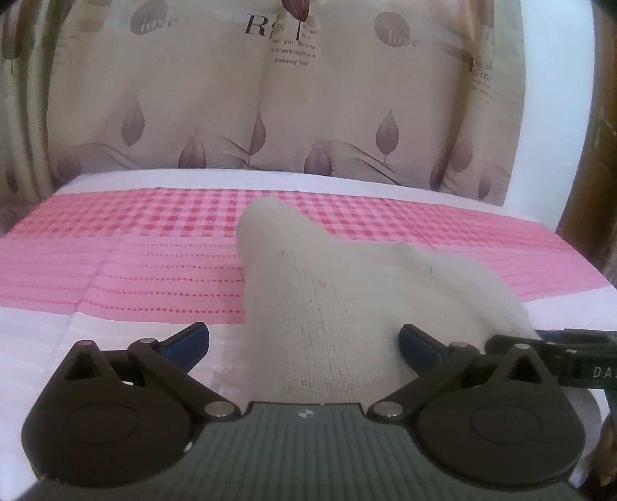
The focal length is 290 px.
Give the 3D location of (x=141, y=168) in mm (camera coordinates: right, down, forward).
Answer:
(-313, -148, 468)

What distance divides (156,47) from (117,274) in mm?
410

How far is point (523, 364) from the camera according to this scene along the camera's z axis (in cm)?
6.7

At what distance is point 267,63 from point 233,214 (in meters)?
0.28

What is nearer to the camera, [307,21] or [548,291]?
[548,291]

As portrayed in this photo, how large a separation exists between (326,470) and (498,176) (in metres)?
0.82

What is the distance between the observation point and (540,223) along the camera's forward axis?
0.59 m

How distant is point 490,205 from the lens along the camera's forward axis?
60.3 cm

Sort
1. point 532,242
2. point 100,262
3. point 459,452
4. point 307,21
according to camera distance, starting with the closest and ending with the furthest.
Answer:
point 459,452
point 100,262
point 307,21
point 532,242

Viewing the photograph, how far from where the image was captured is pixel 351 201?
0.47m

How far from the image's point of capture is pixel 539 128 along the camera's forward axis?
23.15 inches

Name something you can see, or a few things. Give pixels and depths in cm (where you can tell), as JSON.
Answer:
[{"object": "beige leaf-print curtain", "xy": [289, 96], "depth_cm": 46.0}, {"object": "beige knit garment", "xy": [328, 292]}]

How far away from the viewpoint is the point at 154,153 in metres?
0.46

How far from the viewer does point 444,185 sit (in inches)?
24.04

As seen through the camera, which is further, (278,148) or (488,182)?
(488,182)

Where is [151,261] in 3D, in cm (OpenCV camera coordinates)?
(-14.3, 1.2, 23.8)

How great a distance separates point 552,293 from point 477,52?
0.49 metres

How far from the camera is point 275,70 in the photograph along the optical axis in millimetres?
425
